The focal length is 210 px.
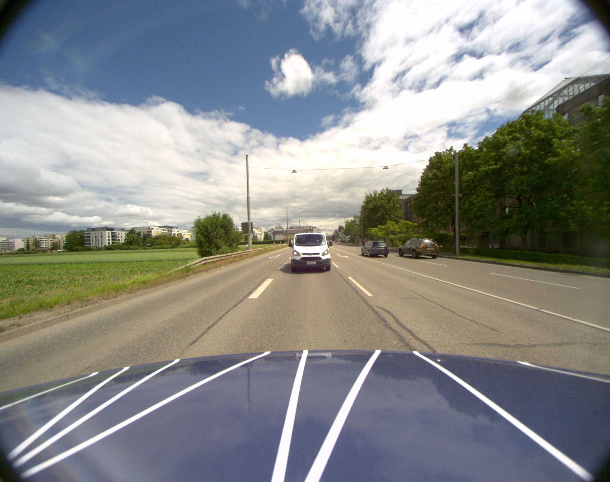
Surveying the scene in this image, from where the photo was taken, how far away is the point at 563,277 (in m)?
9.11

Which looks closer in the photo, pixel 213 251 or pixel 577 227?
pixel 213 251

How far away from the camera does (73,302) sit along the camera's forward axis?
5.26 metres

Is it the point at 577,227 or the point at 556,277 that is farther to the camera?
the point at 577,227

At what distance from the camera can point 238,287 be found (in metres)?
8.00

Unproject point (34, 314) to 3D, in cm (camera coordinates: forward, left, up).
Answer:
(460, 582, -151)

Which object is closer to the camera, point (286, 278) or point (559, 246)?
point (286, 278)

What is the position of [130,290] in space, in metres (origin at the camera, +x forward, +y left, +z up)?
(6.81, 5.58, -1.50)

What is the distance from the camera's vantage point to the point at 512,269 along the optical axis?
1139cm

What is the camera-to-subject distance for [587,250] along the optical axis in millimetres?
20264

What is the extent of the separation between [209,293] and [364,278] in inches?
238

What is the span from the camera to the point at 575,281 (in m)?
8.22

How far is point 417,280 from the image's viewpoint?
8.48m

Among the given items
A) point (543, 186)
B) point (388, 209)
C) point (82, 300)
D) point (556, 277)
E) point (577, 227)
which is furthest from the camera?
point (388, 209)

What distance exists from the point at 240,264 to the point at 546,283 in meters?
15.4

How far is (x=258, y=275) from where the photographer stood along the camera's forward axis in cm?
1065

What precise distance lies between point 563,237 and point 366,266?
24.6 metres

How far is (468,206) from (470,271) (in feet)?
35.5

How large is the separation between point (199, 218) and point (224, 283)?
8.17 metres

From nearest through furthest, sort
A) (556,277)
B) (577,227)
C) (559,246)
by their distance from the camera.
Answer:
1. (556,277)
2. (577,227)
3. (559,246)

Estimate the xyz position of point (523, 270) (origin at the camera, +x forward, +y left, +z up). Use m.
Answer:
(11.13, -11.29, -1.41)

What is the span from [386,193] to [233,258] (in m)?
48.5

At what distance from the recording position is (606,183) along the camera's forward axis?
11.1 meters
